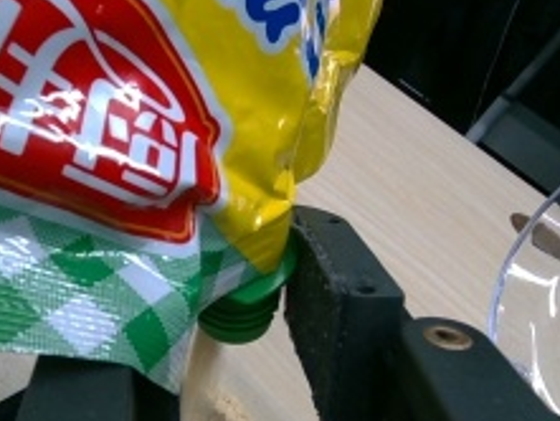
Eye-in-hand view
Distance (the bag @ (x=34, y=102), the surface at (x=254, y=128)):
1.2 inches.
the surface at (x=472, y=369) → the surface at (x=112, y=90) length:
2.2 inches.
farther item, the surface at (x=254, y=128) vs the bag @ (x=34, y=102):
The surface at (x=254, y=128).
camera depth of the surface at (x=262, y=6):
2.9 inches.
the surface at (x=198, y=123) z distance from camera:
2.8 inches.
